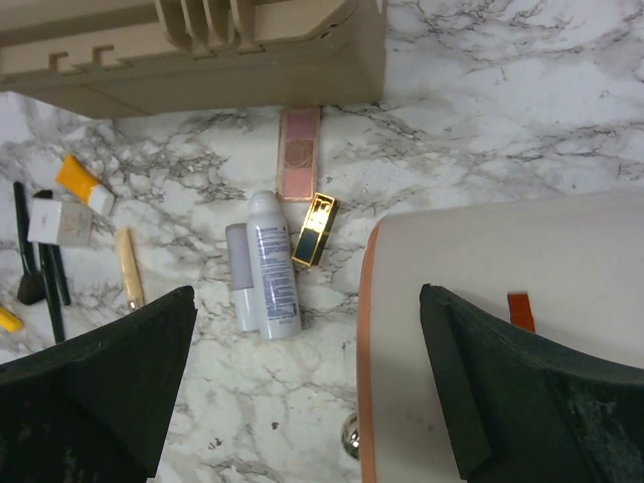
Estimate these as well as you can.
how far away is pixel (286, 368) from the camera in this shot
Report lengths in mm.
434 millimeters or so.
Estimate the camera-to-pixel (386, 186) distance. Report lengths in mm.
407 millimeters.
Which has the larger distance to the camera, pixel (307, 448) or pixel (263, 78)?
Pixel (307, 448) is more distant.
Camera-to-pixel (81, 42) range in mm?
The depth is 305 millimeters.
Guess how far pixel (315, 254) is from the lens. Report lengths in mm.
I'd estimate 408 millimeters.
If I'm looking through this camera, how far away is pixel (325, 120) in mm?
434 millimeters or so.
